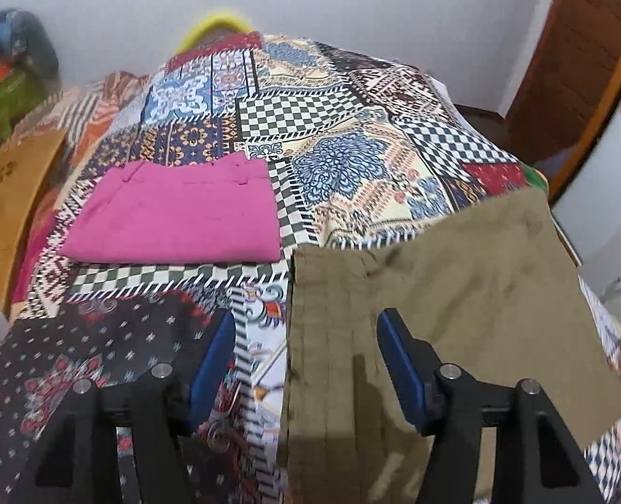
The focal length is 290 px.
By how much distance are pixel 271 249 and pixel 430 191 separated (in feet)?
0.618

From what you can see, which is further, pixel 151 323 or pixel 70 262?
pixel 70 262

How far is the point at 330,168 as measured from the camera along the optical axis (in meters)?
0.332

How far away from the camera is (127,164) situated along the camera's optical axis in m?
0.324

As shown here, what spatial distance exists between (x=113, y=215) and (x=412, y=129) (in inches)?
16.37

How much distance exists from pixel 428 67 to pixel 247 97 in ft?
5.115

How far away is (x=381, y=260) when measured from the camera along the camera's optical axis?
20.8cm

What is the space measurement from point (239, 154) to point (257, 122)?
0.104 meters

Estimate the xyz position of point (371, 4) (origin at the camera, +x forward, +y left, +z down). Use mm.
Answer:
(1041, -315, -1244)

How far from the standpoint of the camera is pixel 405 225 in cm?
28.3

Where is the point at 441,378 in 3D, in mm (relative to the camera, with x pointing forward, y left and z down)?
(70, -37, 36)

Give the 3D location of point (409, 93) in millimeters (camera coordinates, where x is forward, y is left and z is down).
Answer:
(488, -198, -311)

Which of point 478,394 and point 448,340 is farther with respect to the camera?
point 448,340

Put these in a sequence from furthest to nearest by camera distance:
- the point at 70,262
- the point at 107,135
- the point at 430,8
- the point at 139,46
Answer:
the point at 430,8
the point at 139,46
the point at 107,135
the point at 70,262

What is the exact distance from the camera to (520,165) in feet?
1.324

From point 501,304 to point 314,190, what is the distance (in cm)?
22.7

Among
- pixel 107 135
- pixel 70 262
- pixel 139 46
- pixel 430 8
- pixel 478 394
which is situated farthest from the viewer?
pixel 430 8

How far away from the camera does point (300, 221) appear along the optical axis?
0.310m

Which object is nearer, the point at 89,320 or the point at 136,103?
the point at 89,320

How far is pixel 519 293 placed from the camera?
208mm

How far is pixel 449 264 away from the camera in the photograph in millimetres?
217

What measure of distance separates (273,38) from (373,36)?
1.017 meters

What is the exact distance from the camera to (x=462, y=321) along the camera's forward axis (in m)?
0.188
